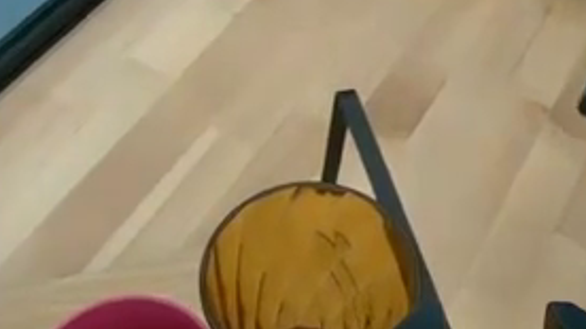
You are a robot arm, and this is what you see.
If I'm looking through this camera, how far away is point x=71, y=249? approx. 49.8 centimeters
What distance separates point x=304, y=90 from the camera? approx. 58.9 centimeters
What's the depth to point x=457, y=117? approx. 58.2 centimeters
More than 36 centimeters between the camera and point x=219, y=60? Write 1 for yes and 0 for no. 1
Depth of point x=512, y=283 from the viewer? approx. 49.5 centimeters
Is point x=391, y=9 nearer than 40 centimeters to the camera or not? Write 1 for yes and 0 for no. 0
